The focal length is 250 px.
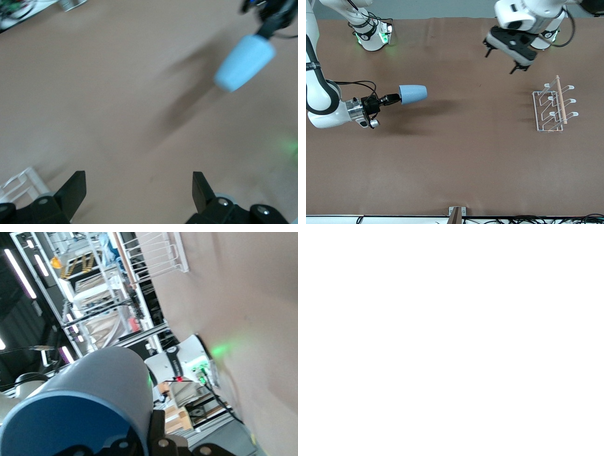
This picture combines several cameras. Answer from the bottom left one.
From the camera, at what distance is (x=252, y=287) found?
47.2 centimetres

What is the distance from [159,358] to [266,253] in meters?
0.664

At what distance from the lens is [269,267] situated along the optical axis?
392mm

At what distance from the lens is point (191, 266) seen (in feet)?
2.548

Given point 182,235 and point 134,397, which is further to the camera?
point 182,235

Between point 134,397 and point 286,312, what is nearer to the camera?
point 134,397

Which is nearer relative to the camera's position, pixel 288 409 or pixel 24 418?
pixel 24 418

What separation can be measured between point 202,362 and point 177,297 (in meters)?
0.330

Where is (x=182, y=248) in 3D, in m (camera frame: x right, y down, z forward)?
(0.103, -0.297, 0.765)

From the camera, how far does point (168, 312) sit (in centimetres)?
148.7

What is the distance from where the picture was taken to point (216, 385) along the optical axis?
1.049m

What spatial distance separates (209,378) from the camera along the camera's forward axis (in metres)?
1.015

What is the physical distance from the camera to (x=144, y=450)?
0.130 m

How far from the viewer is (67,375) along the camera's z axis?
5.68 inches

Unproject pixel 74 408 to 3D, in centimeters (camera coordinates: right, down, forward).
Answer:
(-5.7, 4.9, 20.1)

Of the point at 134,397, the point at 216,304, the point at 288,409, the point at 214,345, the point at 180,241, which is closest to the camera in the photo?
the point at 134,397

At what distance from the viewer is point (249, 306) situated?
0.512 m

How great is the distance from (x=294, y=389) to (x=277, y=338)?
0.108 metres

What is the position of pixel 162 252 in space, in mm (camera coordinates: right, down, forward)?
(54, -364, 992)

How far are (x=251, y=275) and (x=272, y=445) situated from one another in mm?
526

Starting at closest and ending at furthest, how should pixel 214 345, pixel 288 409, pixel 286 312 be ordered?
1. pixel 286 312
2. pixel 288 409
3. pixel 214 345

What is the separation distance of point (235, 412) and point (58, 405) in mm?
930
